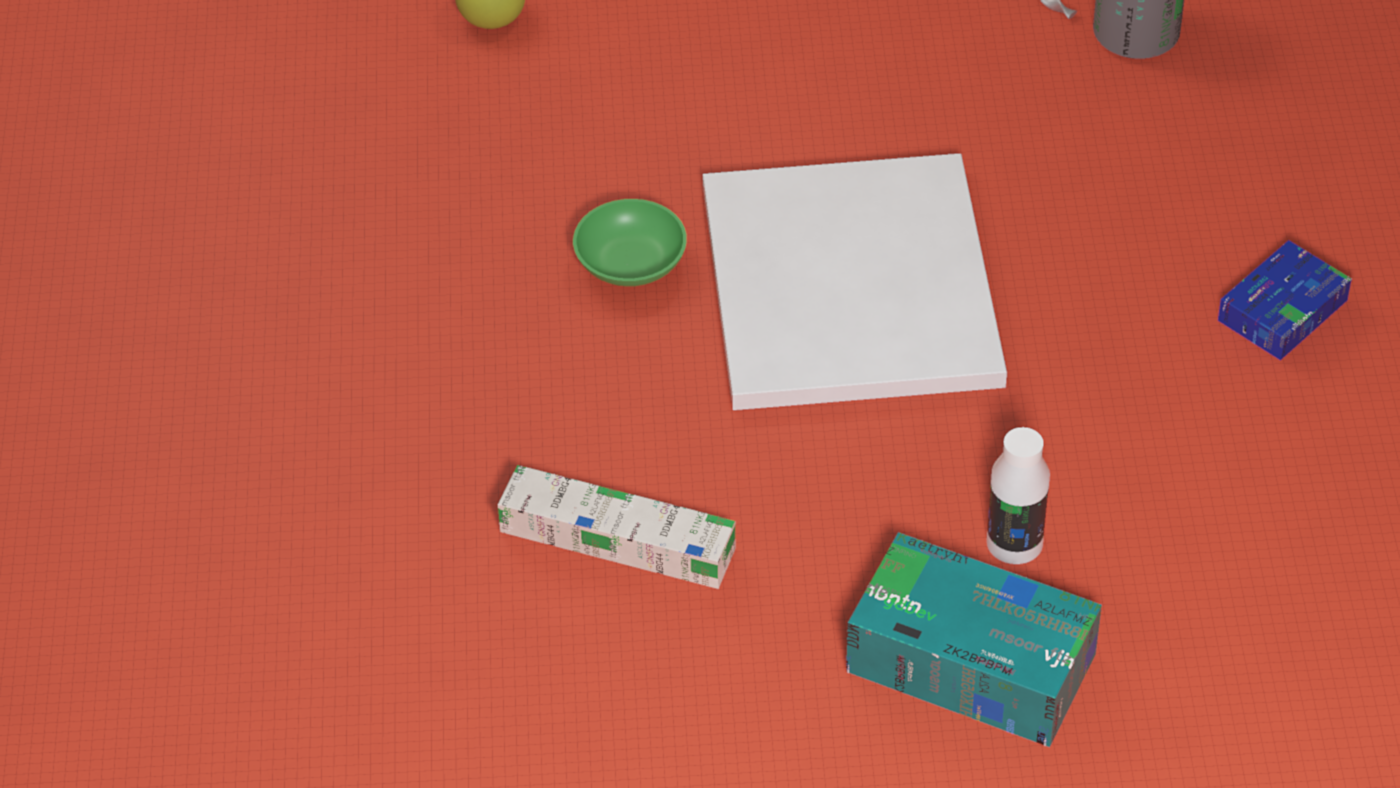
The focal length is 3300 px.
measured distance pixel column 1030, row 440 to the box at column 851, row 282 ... 31 cm.
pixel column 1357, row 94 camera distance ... 298 cm.
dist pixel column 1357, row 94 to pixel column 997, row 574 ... 70 cm.
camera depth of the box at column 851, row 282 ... 281 cm.
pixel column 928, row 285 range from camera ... 281 cm.
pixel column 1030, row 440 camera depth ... 256 cm.
